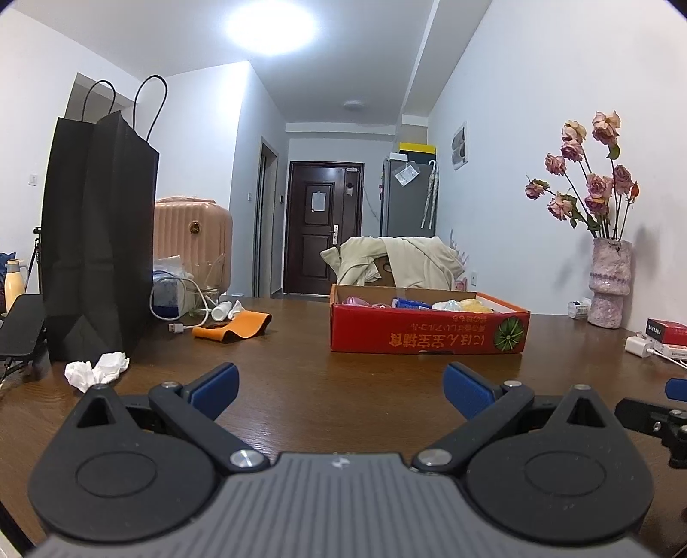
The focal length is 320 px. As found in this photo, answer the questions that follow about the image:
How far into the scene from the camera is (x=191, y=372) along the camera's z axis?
1.139ft

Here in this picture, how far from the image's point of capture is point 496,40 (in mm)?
1350

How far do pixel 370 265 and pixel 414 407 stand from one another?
1049mm

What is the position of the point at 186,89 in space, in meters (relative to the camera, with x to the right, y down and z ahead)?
(-1.621, -2.050, 2.595)

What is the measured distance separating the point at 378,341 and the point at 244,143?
305.6 centimetres

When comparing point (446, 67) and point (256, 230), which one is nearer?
point (446, 67)

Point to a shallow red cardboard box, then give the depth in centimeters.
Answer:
(429, 332), 46.6 centimeters

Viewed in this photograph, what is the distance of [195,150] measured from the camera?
2.688m

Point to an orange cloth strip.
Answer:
[234, 326]

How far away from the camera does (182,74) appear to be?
2.568 m

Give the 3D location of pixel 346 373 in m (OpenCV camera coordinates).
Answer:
(0.005, 0.108, 0.390)

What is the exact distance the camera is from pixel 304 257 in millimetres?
4989

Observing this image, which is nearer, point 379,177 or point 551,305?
point 551,305

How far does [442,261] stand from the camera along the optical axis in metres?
1.297

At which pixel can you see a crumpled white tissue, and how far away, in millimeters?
(96,369), 278 millimeters

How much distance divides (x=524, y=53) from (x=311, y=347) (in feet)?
5.494

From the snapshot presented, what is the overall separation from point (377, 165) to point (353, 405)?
488.4 cm

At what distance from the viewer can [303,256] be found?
4.989 metres

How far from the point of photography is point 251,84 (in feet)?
9.116

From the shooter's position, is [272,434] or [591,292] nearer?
[272,434]

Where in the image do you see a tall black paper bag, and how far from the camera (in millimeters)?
[94, 240], 305 millimeters
